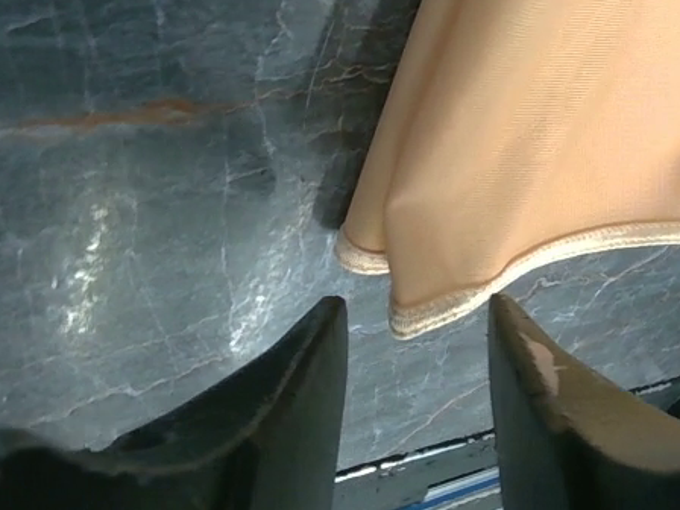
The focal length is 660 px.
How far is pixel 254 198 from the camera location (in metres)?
0.146

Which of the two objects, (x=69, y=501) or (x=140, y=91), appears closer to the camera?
(x=69, y=501)

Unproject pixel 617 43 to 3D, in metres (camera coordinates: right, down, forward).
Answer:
(0.065, -0.049, 0.144)

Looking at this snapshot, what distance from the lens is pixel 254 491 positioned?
0.067m

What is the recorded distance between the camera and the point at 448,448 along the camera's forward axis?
323mm

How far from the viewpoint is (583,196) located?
6.93 inches

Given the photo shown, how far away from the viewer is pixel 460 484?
0.378 m

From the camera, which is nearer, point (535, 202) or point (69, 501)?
point (69, 501)

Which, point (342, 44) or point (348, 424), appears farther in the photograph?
point (348, 424)

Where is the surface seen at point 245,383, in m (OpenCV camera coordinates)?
(-0.013, 0.018, 0.096)

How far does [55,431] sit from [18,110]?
9.8 centimetres

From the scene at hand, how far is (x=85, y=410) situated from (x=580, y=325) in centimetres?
20.3

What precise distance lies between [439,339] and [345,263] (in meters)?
0.083

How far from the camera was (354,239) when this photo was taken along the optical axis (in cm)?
15.6

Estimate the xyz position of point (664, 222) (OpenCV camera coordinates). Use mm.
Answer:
(105, -10, 200)

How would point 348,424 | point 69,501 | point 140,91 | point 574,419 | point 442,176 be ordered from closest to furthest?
point 69,501 < point 574,419 < point 140,91 < point 442,176 < point 348,424

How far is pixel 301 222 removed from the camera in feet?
0.518

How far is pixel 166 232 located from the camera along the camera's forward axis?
0.468 feet

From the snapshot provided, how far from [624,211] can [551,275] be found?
51mm

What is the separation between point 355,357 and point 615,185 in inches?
3.85

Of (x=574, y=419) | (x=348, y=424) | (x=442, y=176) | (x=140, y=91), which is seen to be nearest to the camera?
(x=574, y=419)

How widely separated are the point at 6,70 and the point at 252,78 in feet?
0.128

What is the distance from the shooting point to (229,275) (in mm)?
161
